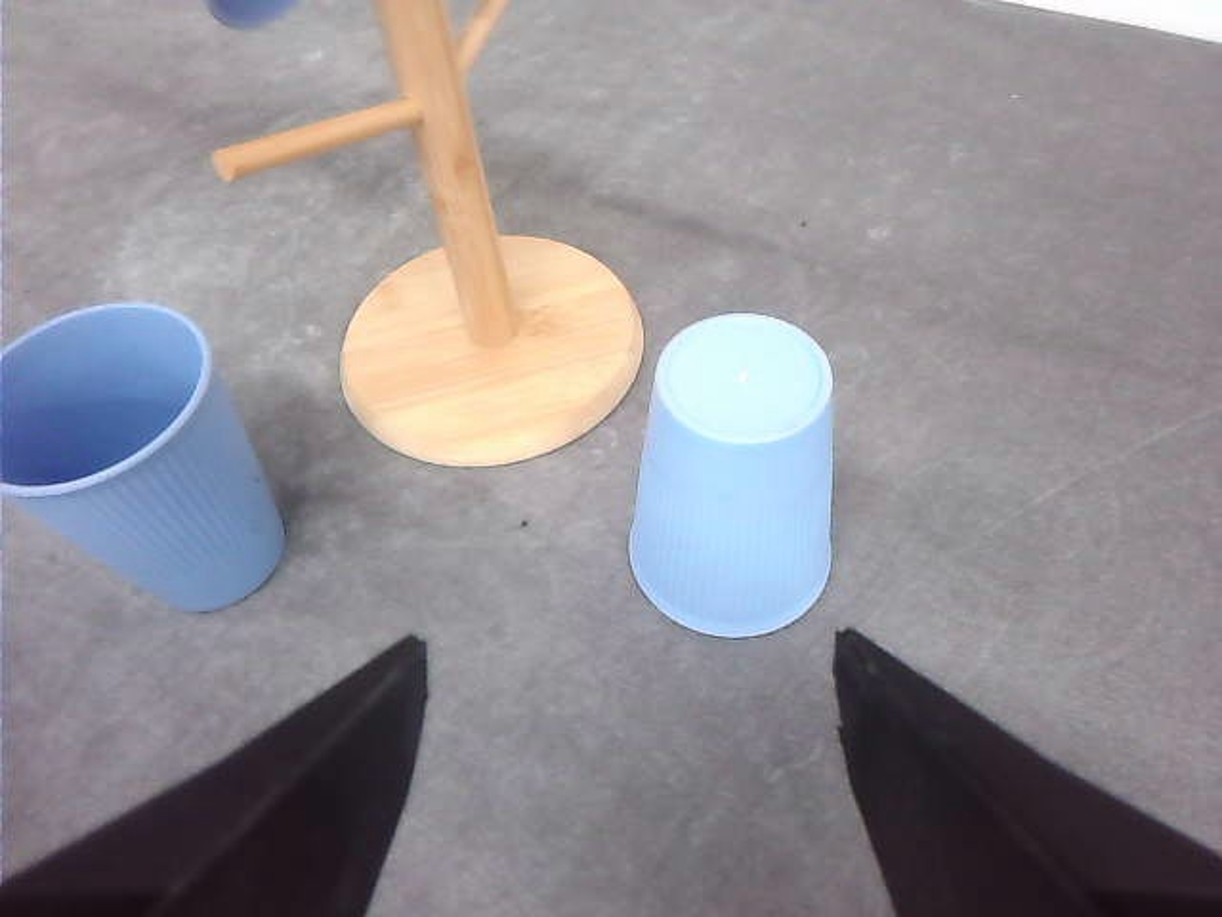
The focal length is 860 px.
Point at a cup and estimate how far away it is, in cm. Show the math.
Location: (176, 526)
Endpoints: (61, 318), (188, 611)
Size in pixels = √((188 - 61)² + (611 - 318)²) = 319 px
Real size ≈ 12.1 cm
Distance from the camera = focal length × real size / size in pixels = 860 × 12.1 / 319 = 32.6 cm
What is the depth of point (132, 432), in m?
0.35
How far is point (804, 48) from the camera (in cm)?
59.6
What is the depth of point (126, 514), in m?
0.29
